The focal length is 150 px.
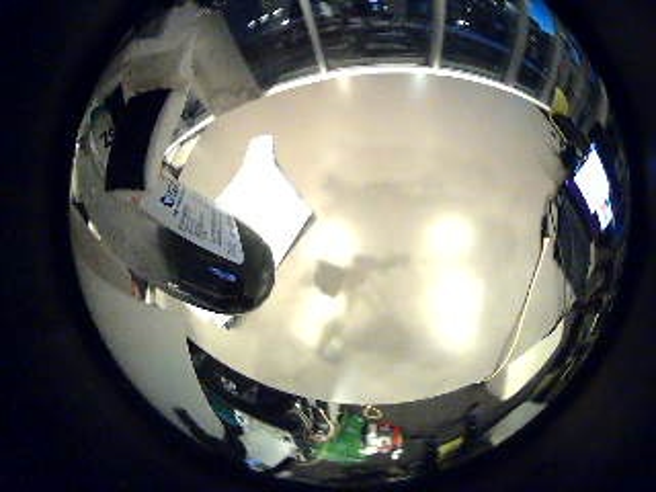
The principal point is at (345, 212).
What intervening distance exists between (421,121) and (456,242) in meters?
0.322

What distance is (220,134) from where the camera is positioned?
0.504m

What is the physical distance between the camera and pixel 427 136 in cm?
34.1

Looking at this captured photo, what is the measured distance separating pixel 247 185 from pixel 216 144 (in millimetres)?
376

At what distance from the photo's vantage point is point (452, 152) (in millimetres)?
312

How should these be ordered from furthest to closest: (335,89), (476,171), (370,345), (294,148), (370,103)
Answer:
(335,89) → (370,103) → (294,148) → (476,171) → (370,345)

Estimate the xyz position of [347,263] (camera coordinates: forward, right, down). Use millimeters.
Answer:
(248, 0, 97)

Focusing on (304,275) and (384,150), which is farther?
(384,150)

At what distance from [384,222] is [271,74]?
264.0 cm

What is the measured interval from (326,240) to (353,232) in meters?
0.049

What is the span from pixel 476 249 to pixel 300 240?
0.324 m

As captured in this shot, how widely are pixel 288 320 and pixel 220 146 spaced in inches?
24.56

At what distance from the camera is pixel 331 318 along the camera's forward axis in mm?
212

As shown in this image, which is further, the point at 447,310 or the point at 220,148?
the point at 220,148

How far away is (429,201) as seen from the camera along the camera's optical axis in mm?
272

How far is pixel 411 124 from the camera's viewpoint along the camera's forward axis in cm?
36.6

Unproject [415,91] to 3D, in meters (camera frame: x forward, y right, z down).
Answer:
(0.440, 0.239, -0.402)

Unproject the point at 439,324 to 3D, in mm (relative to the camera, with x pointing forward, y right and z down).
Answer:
(181, 146, 190)

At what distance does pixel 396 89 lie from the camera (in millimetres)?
455

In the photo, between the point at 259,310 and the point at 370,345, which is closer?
the point at 370,345

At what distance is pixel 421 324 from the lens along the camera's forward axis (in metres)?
0.187

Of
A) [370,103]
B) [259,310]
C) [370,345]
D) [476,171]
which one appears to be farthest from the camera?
[370,103]

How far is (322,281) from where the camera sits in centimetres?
23.9
